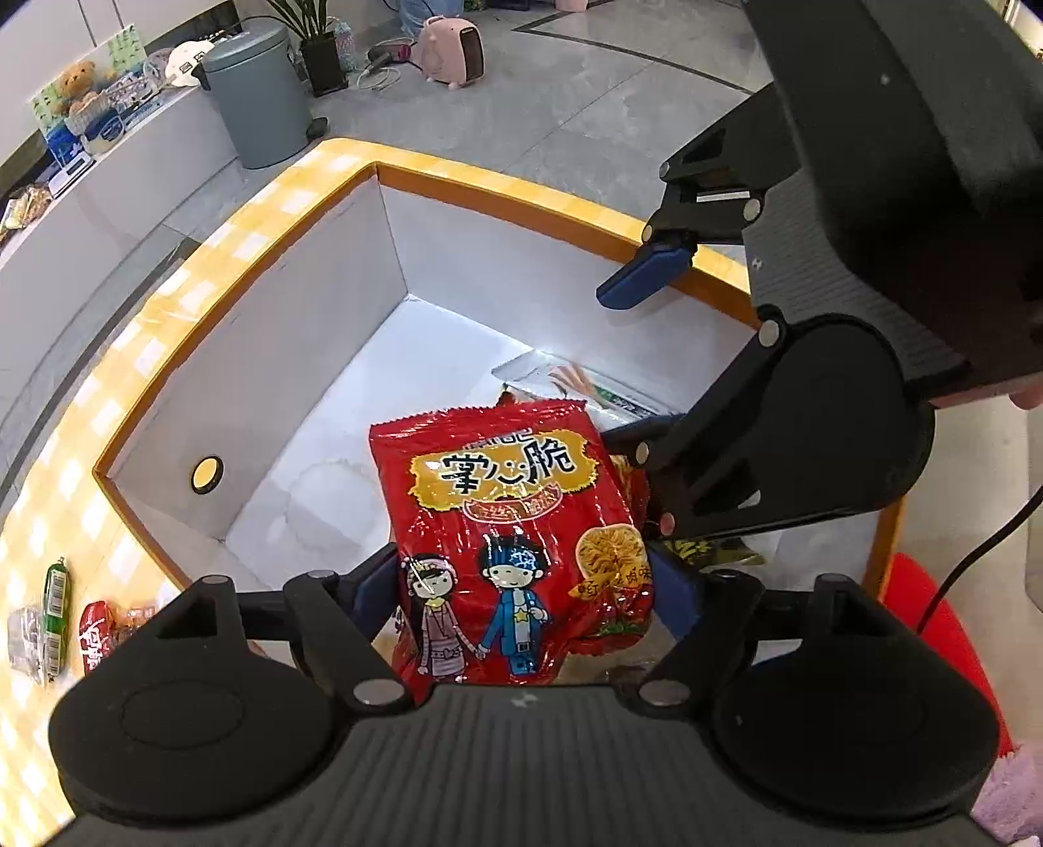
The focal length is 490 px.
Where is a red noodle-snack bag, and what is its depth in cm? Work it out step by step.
Position in the image: (515, 534)
Edges: (398, 558), (638, 529)
Size in pixels = √((638 − 398)² + (558 − 529)²) = 242 px
Actual size ≈ 6.6 cm
Depth = focal length × actual size / size in pixels = 490 × 6.6 / 242 = 13.4 cm
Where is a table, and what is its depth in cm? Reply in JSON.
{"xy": [163, 307], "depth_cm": 32.0}
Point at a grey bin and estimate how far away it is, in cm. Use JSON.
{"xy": [257, 90], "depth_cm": 84.3}
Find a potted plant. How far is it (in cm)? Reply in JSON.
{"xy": [319, 47], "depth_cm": 108.1}
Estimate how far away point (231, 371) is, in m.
0.20
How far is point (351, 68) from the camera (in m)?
1.28
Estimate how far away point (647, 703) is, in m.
0.06
